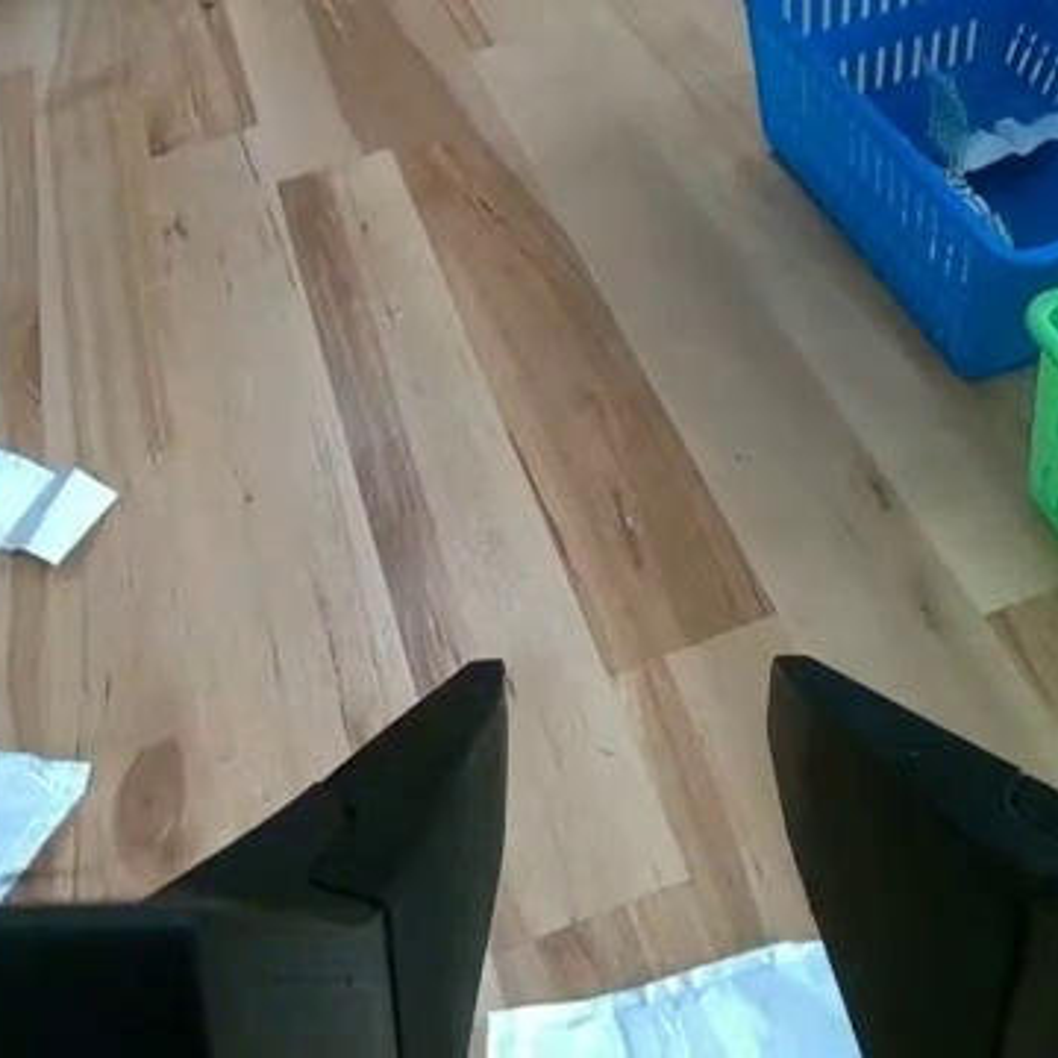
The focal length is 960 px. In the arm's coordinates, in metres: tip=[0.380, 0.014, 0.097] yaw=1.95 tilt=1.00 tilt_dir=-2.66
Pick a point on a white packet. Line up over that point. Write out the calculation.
White packet: pixel (680, 1009)
Spot straight below the gripper: (694, 927)
Offset right in the picture ≈ -0.004 m
Offset up in the picture ≈ -0.016 m
Picture right, in the arm's axes = (cos(yaw), sin(yaw)) = (cos(1.95), sin(1.95)) = (-0.370, 0.929)
Picture up, in the arm's axes = (-sin(yaw), cos(yaw)) = (-0.929, -0.370)
Move = offset right × picture right + offset up × picture up = -0.004 × (-0.370, 0.929) + (-0.016) × (-0.929, -0.370) = (0.016, 0.002) m
Goal = tip + move = (0.380, 0.014) + (0.016, 0.002) = (0.396, 0.016) m
Distance to move = √(0.016² + 0.002²) = 0.016 m
Lined up to begin with (within 0.02 m)? 0.016 < 0.02, so yes
